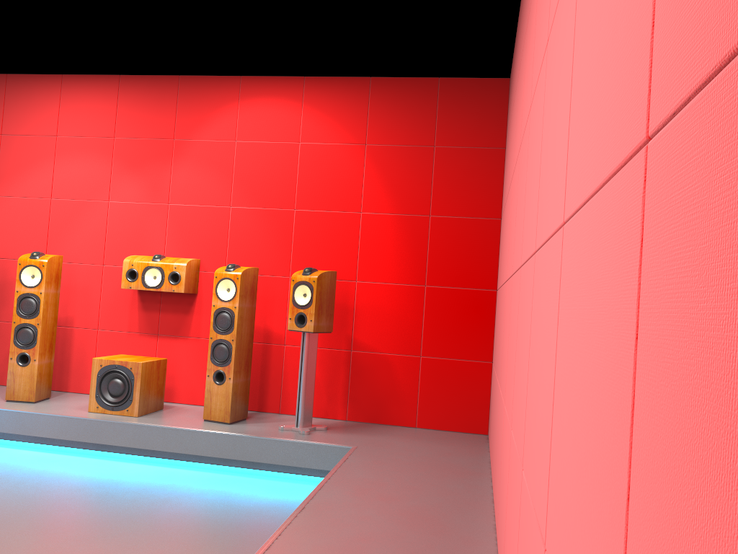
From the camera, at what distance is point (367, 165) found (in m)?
4.65

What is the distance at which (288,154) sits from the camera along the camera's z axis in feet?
15.6

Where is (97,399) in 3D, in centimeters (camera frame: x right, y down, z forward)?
(-180, 82, 424)

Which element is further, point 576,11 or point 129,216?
point 129,216

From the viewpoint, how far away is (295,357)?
15.3 ft

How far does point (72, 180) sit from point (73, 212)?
253 mm

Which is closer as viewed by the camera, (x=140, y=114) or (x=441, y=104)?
(x=441, y=104)

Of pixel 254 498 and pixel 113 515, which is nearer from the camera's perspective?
pixel 113 515

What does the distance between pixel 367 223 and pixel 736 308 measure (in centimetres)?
433

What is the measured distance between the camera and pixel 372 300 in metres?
4.59

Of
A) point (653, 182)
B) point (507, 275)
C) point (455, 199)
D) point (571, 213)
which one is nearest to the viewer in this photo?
point (653, 182)

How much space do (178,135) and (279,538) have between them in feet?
11.5

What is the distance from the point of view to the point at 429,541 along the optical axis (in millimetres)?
2343

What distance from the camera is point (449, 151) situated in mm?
4550

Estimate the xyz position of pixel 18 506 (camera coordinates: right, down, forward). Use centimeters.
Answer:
(-170, 112, 311)

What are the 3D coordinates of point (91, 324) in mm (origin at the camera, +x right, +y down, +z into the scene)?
(-2144, 365, 4945)

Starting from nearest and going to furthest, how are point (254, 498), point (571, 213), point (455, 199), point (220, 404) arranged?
point (571, 213) → point (254, 498) → point (220, 404) → point (455, 199)

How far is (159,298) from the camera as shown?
486cm

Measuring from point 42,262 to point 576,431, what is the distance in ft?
14.7

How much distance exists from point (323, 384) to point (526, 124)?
2.88m

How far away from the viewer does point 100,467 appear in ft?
12.7

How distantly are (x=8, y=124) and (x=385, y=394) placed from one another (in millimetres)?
3715

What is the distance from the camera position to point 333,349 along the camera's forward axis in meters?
4.62
